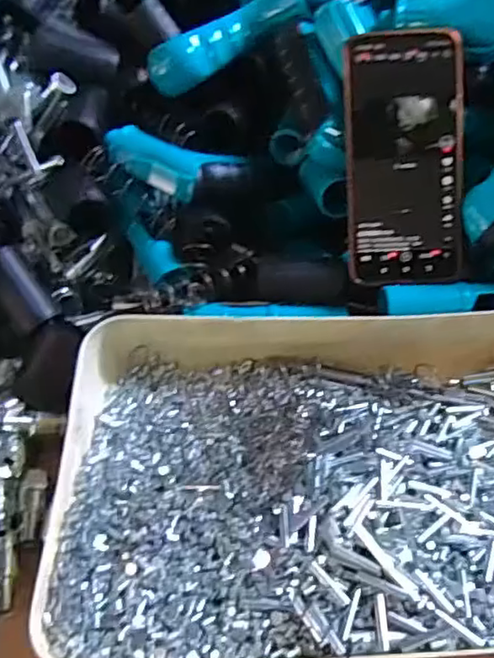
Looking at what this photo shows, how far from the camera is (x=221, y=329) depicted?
1.447 feet

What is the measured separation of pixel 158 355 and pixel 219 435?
0.078 m

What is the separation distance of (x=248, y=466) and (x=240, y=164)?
225 mm

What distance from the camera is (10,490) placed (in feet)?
1.388

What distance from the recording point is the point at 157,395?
17.31 inches

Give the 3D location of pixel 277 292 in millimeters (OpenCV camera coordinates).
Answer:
(22, -26, 442)

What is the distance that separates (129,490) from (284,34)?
0.345 metres

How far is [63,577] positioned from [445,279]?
0.309 metres

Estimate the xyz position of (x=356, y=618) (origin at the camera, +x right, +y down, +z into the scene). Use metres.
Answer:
(0.058, 0.153, 0.314)

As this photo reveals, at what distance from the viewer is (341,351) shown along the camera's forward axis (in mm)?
446

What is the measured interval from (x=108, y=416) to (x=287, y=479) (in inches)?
5.36

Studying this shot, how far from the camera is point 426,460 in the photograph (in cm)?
38.6

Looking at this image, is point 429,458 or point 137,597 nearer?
point 137,597

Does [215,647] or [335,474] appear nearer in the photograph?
[215,647]

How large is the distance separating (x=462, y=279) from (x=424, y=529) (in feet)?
0.590

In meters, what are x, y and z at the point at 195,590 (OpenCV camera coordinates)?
(-0.028, 0.145, 0.335)

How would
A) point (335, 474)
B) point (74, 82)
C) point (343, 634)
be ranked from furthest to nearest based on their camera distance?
point (74, 82), point (335, 474), point (343, 634)

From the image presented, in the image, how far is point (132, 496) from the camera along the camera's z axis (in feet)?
1.231

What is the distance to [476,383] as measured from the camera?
1.438 feet

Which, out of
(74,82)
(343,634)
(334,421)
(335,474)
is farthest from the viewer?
(74,82)

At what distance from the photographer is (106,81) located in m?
0.501

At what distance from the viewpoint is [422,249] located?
42.6cm
